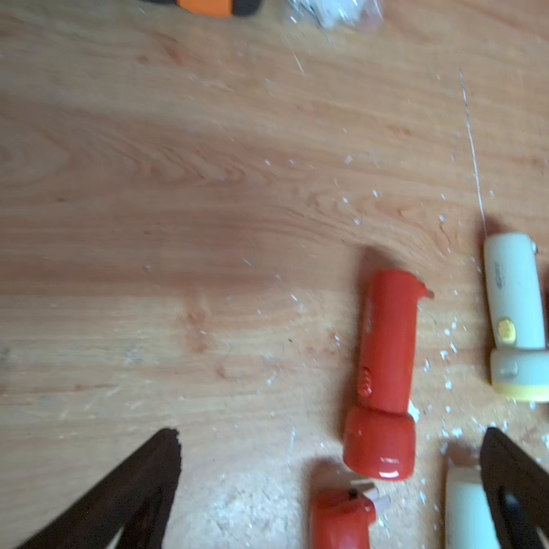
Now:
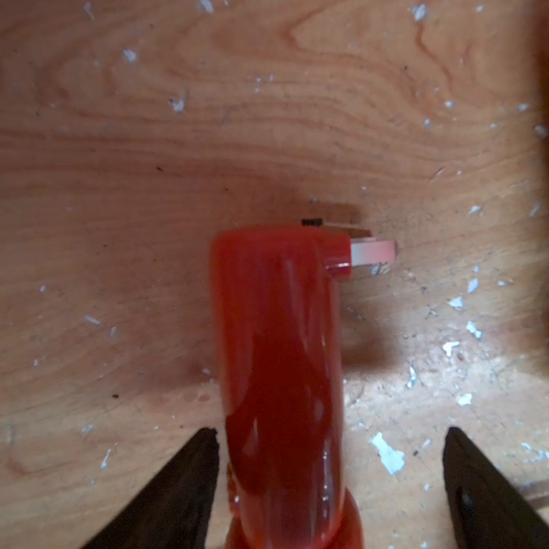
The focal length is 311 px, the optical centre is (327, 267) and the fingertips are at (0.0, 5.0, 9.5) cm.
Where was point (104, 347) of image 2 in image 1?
[294, 313]
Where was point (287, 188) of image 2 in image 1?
[389, 263]
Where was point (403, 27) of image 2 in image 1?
[436, 221]
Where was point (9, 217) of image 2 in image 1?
[276, 241]
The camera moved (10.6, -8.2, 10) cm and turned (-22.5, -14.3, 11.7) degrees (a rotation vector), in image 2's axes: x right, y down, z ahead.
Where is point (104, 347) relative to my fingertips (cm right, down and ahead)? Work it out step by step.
Match in image 1: (294, 313)
Lens distortion: small
With the camera's turn undone = (294, 313) rotated by (22.5, 14.3, -11.7) degrees = (370, 187)
Disparity in x = 370 − 104 = 266 px
Pixels from centre = 370 − 327 = 43 px
Depth = (focal length × move right − pixels from centre × move ahead) / disparity = (311 × 10.6 − 43 × 10) / 266 = (3296.6 − 430) / 266 = 2866.6 / 266 = 10.8 cm
Right of the camera ≈ -7.8 cm
Down from the camera ≈ 2.6 cm
Offset = (right, down, depth) − fingertips = (-7.8, 2.6, 10.8) − (0.0, 5.0, 9.5) = (-7.8, -2.4, 1.3) cm
Between the fingers? no
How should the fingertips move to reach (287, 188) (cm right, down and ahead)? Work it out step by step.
Match in image 1: (389, 263)
Lens distortion: small
With the camera's turn undone = (389, 263) rotated by (22.5, 14.3, -11.7) degrees = (471, 102)
Disparity in x = 471 − 287 = 184 px
Pixels from centre = 471 − 327 = 144 px
Depth = (focal length × move right − pixels from centre × move ahead) / disparity = (311 × 10.6 − 144 × 10) / 184 = (3296.6 − 1440) / 184 = 1856.6 / 184 = 10.1 cm
Right of the camera ≈ -1.3 cm
Down from the camera ≈ -2.4 cm
Offset = (right, down, depth) − fingertips = (-1.3, -2.4, 10.1) − (0.0, 5.0, 9.5) = (-1.3, -7.4, 0.6) cm
Between the fingers? no
